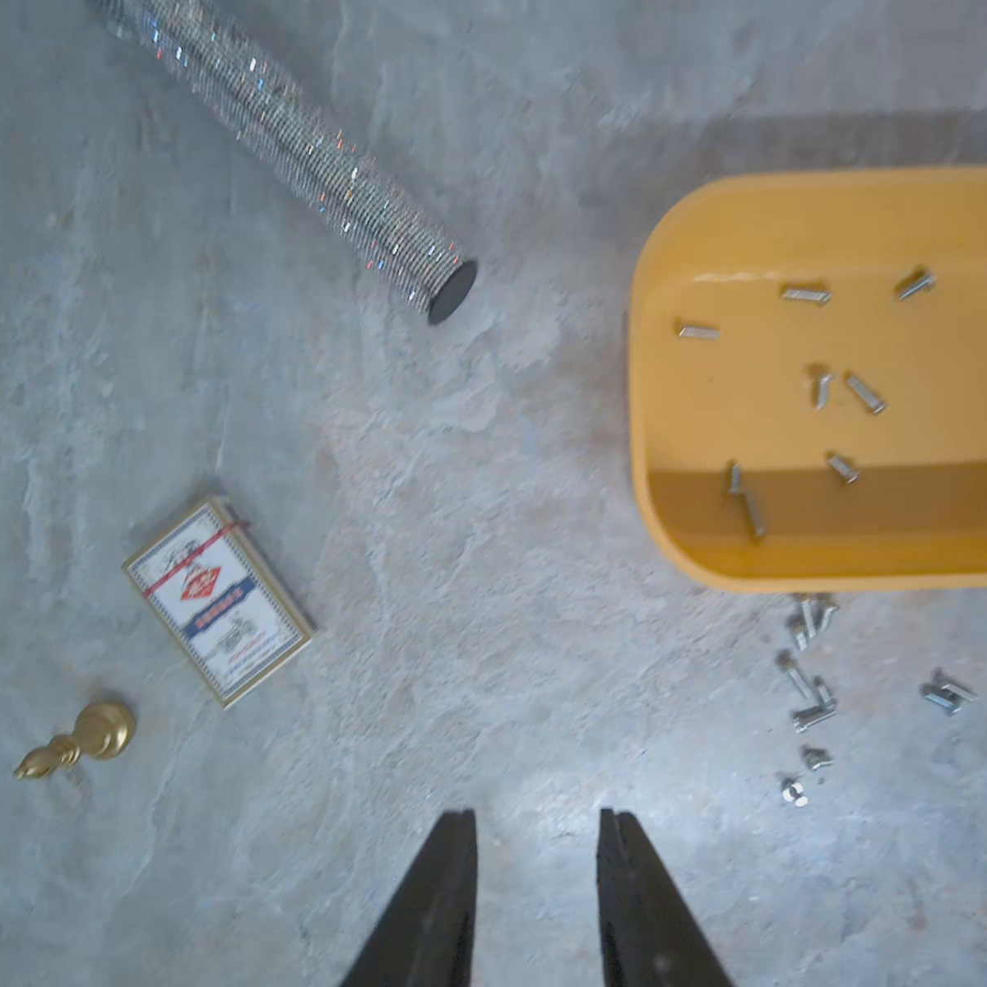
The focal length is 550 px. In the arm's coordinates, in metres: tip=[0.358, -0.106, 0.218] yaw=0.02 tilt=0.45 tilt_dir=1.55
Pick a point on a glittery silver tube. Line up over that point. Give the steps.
Glittery silver tube: pixel (209, 53)
Spot straight below the gripper: (539, 603)
Offset right in the picture ~ -0.146 m
Offset up in the picture ~ 0.241 m
Picture right, in the arm's axes = (cos(yaw), sin(yaw)) = (cos(0.02), sin(0.02)) = (1.000, 0.020)
Picture up, in the arm's axes = (-sin(yaw), cos(yaw)) = (-0.020, 1.000)
Move = offset right * picture right + offset up * picture up = -0.146 * (1.000, 0.020) + 0.241 * (-0.020, 1.000) = (-0.151, 0.238) m
Target = tip + move = (0.358, -0.106) + (-0.151, 0.238) = (0.207, 0.132) m
Distance to move = sqrt((-0.151)**2 + 0.238**2) = 0.282 m
Lined up before the move (within 0.02 m)? 0.282 >= 0.02, so no
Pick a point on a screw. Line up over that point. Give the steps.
Screw: pixel (921, 279)
Spot straight below the gripper: (539, 603)
Offset right in the picture ~ 0.194 m
Offset up in the picture ~ 0.155 m
Picture right, in the arm's axes = (cos(yaw), sin(yaw)) = (cos(0.02), sin(0.02)) = (1.000, 0.020)
Picture up, in the arm's axes = (-sin(yaw), cos(yaw)) = (-0.020, 1.000)
Move = offset right * picture right + offset up * picture up = 0.194 * (1.000, 0.020) + 0.155 * (-0.020, 1.000) = (0.191, 0.159) m
Target = tip + move = (0.358, -0.106) + (0.191, 0.159) = (0.549, 0.053) m
Distance to move = sqrt(0.191**2 + 0.159**2) = 0.249 m
Lined up before the move (within 0.02 m)? 0.249 >= 0.02, so no
